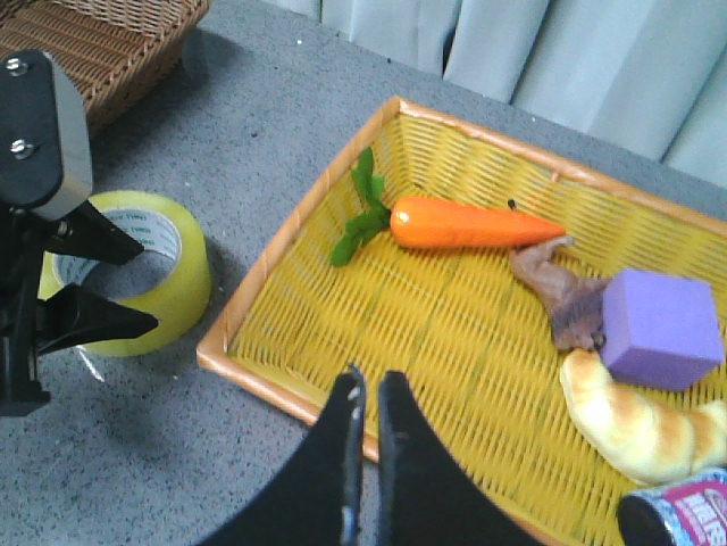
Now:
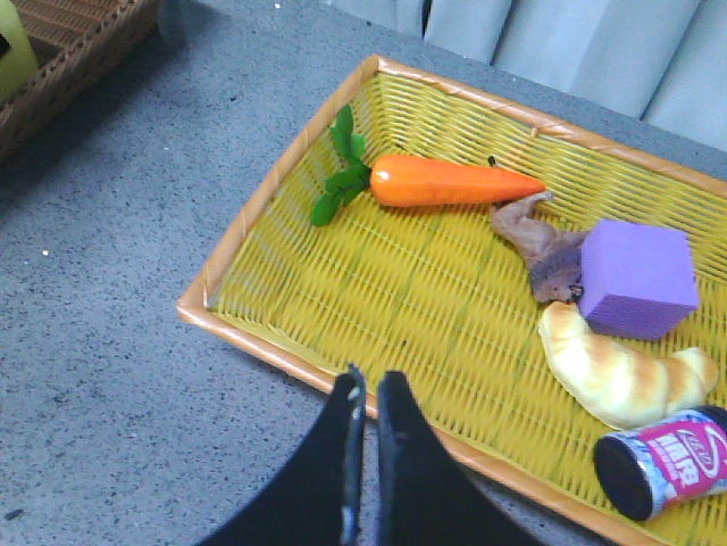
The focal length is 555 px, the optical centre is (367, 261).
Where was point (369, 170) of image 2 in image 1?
[389, 211]
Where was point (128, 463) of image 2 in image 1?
[143, 507]
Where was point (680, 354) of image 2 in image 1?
[706, 408]
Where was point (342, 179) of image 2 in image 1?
[362, 220]
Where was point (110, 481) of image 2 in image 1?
[125, 526]
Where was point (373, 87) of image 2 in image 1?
[394, 128]
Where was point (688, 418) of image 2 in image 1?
[716, 477]
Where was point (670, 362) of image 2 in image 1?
[696, 417]
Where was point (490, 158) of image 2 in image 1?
[510, 201]
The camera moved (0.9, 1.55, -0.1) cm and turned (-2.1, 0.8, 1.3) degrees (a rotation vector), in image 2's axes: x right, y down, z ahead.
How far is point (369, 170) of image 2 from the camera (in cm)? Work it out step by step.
Same point in image 1: (389, 211)
Lens distortion: small
Corrected for the turn = (389, 211) rotated by (2.1, -0.8, -1.3) degrees = (380, 190)
Disparity in y = 190 - 170 = 20 px
Pixels from centre = 190 - 261 = -71 px
Depth = (focal length · move down - pixels from centre · move ahead) / disparity = (555 · 1.55 - (-71) · (-0.1)) / 20 = (860.25 - 7.1) / 20 = 853.15 / 20 = 42.7 cm
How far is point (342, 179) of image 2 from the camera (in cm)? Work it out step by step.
Same point in image 1: (362, 220)
Lens distortion: small
Corrected for the turn = (362, 220) rotated by (2.1, -0.8, -1.3) degrees = (353, 200)
Disparity in y = 200 - 179 = 21 px
Pixels from centre = 200 - 261 = -61 px
Depth = (focal length · move down - pixels from centre · move ahead) / disparity = (555 · 1.55 - (-61) · (-0.1)) / 21 = (860.25 - 6.1) / 21 = 854.15 / 21 = 40.7 cm
